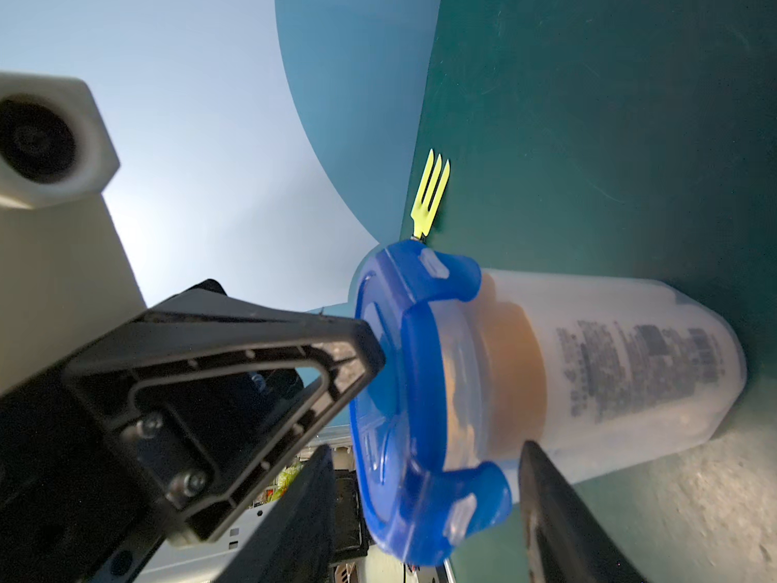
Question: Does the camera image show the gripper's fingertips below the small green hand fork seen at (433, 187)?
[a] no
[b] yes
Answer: b

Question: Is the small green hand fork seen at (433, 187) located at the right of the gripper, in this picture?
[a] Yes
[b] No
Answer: a

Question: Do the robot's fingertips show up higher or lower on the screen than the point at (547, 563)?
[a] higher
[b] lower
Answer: a

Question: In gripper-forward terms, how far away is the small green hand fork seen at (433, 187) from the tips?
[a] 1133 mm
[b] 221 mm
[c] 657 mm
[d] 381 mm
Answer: d

